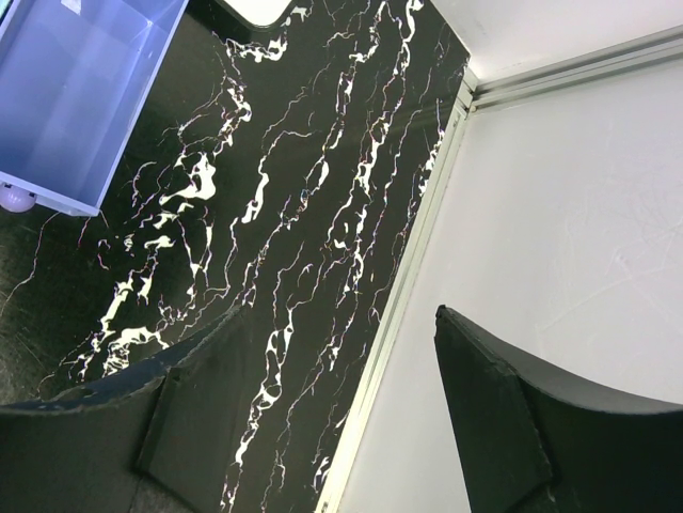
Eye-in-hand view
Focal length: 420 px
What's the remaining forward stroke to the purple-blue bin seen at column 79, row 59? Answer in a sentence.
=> To be level with the purple-blue bin seen at column 79, row 59, the gripper must still advance 22 centimetres.
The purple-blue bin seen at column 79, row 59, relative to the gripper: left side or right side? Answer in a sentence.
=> With respect to the fingers, the purple-blue bin seen at column 79, row 59 is located on the left.
